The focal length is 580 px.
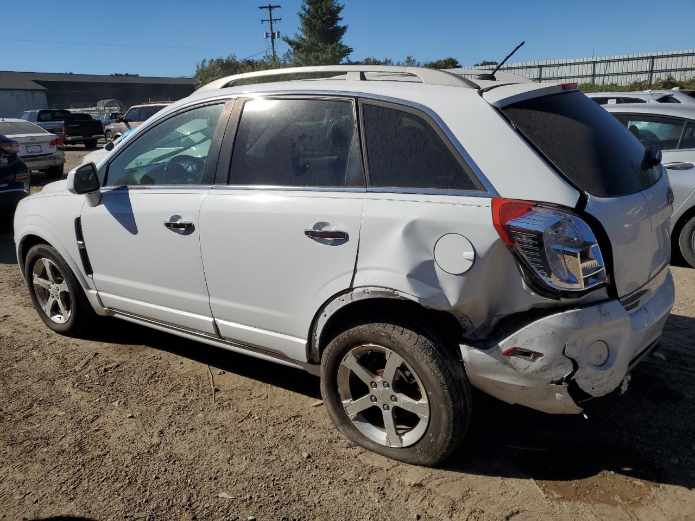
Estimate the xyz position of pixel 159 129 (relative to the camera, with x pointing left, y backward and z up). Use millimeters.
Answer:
(1228, -3760, 852)

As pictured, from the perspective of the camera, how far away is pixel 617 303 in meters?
2.47

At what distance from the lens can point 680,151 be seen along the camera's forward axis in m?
6.00

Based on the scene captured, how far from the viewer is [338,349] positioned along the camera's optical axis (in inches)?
113

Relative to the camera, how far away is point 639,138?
6.34 metres

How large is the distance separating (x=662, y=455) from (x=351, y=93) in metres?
2.43

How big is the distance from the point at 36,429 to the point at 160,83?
68.2 metres

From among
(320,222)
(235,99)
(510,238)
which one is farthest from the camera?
(235,99)

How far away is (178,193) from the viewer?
345 centimetres

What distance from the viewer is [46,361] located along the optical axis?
4.12 meters

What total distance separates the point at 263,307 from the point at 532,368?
145 centimetres

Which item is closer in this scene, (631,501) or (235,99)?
(631,501)

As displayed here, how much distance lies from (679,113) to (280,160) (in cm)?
497

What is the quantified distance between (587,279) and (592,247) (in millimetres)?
134

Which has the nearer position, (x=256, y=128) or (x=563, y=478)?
(x=563, y=478)

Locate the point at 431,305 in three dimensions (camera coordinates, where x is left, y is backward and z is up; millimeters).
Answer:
(-365, -2506, -195)

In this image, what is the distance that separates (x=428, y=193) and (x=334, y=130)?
69 cm

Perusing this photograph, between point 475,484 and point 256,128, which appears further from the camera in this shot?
point 256,128

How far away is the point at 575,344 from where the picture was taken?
7.77ft

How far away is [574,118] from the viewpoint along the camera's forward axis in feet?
9.23

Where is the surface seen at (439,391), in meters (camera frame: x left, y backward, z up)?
(-0.41, -2.57, -0.58)

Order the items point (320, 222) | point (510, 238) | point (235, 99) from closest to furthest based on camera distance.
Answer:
point (510, 238) → point (320, 222) → point (235, 99)

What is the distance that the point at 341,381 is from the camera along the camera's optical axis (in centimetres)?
297
